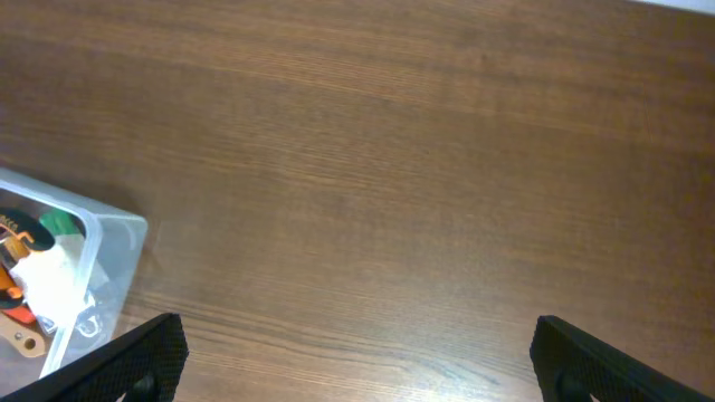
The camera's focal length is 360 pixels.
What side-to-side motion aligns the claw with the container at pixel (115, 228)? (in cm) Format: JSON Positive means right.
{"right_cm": -20.6}
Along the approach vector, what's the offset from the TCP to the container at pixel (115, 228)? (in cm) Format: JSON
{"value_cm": 19.7}
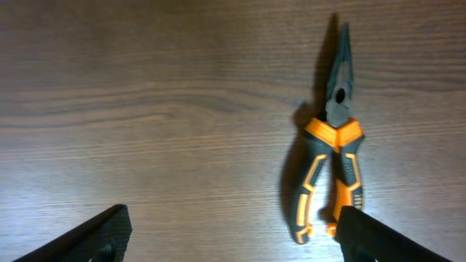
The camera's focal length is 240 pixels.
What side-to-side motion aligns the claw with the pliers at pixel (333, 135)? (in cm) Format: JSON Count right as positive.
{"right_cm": 7.0}
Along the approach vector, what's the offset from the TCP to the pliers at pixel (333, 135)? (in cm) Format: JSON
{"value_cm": 7.4}
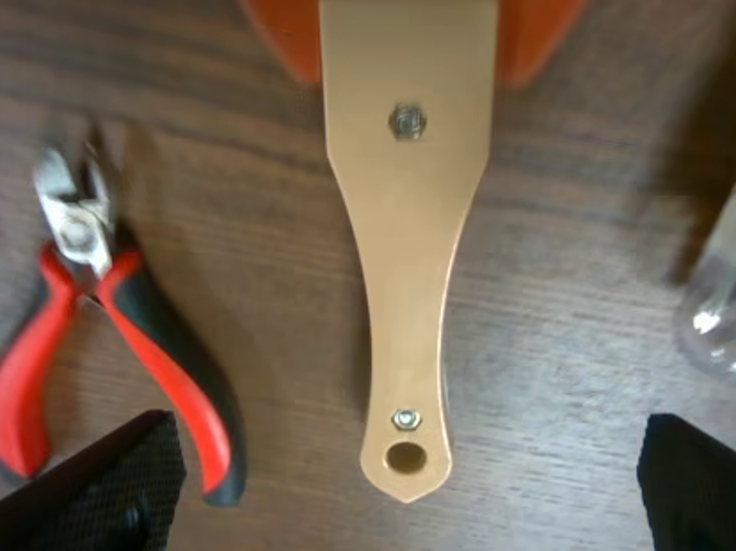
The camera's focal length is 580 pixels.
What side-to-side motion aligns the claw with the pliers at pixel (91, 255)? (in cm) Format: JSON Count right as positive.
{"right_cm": -7.6}
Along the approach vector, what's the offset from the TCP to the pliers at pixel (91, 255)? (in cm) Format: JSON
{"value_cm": 5.2}
